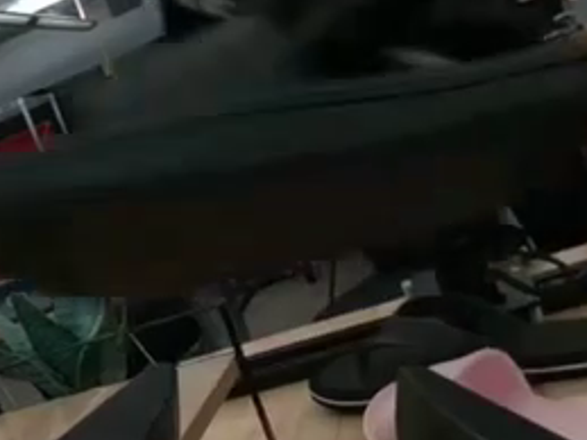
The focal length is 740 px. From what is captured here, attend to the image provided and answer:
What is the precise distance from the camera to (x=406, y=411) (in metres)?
0.101

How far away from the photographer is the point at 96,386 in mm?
570

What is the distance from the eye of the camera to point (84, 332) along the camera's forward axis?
58.0cm

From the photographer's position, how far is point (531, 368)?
0.613 m

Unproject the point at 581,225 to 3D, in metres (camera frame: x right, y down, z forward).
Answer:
(0.769, 0.020, 2.065)

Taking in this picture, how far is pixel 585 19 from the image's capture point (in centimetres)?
251.7

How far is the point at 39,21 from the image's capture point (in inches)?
200.60

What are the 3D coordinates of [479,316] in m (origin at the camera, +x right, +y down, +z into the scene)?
(0.169, 0.090, 0.692)

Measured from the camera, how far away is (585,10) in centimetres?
251.4

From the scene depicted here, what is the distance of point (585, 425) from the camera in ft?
1.645

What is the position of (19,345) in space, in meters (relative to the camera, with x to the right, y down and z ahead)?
(-0.232, 0.106, 0.596)

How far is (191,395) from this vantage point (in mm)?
440

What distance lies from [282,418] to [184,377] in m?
0.247
